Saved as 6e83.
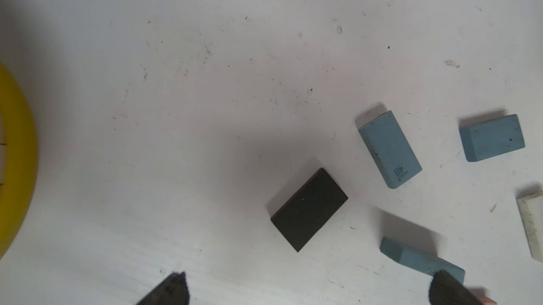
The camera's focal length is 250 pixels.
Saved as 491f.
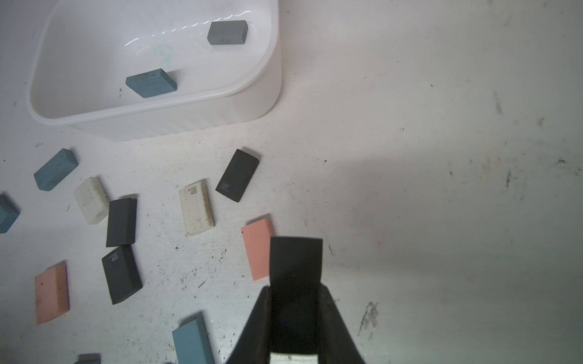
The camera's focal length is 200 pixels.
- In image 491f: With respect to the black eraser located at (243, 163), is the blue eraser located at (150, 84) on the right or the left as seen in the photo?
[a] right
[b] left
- [b] left
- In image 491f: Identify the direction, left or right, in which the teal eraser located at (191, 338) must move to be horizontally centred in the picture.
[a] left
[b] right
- [b] right
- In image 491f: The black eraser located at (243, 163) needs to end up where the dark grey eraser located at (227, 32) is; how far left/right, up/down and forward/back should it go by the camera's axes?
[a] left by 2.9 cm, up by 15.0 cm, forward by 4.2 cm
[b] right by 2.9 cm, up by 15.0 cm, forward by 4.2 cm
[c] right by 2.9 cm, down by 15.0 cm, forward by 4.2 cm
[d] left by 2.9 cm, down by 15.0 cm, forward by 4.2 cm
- [a] left by 2.9 cm, up by 15.0 cm, forward by 4.2 cm
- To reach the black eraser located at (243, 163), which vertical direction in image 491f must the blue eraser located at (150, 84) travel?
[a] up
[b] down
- [b] down
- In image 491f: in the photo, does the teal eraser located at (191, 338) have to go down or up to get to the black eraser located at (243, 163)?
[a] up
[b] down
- [a] up
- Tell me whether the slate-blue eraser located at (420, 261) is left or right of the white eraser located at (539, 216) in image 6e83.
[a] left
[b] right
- [a] left
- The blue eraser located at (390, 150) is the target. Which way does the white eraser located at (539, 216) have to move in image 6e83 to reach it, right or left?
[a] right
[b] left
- [b] left
